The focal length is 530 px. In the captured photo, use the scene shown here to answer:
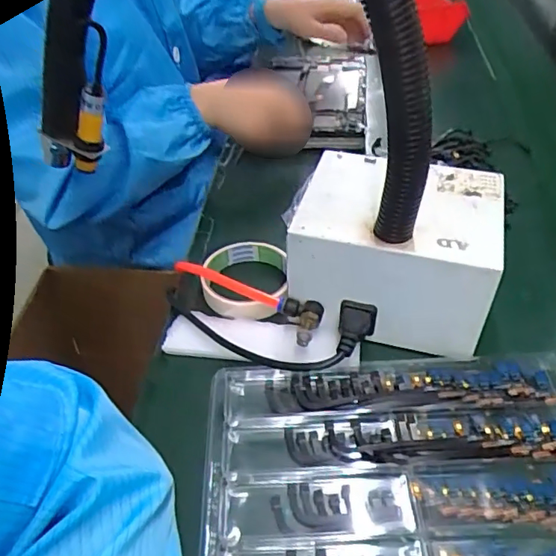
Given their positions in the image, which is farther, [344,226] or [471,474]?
[344,226]

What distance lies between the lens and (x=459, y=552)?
1.050 ft

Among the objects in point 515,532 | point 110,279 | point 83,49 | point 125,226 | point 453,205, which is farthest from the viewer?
point 110,279

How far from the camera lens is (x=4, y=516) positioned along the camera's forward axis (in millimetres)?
260

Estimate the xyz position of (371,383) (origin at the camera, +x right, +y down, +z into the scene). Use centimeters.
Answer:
(7.2, 8.2, 40.7)

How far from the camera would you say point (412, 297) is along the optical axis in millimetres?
404

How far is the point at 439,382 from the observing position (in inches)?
15.87

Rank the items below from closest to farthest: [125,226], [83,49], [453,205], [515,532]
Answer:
[515,532], [83,49], [453,205], [125,226]

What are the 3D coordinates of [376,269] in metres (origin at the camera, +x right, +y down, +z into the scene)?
(0.074, -0.006, 0.396)

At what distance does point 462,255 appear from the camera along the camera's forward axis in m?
0.37

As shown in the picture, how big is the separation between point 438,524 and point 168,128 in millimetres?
454

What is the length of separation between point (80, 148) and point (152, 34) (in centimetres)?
34.2

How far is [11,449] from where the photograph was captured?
261 mm

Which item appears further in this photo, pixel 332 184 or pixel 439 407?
pixel 332 184

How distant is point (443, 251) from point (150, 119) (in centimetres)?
35.2

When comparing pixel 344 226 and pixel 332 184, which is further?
pixel 332 184

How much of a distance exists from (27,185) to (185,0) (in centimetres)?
46.3

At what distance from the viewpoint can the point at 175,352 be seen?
43.9cm

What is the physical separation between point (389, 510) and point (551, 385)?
0.16m

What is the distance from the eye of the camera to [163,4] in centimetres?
72.8

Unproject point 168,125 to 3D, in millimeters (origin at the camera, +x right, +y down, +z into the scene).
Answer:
(-119, -166, 573)

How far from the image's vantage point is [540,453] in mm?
361

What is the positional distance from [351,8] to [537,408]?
1.876 feet
